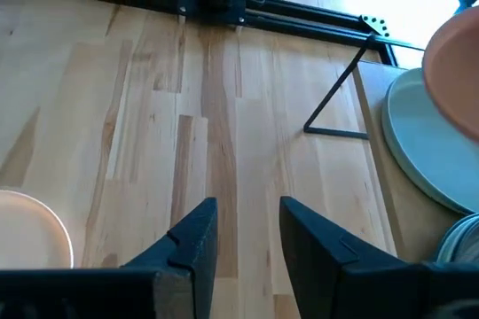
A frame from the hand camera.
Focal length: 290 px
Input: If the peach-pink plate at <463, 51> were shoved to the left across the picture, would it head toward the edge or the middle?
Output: the middle
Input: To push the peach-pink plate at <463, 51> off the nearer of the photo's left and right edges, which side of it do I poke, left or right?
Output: left
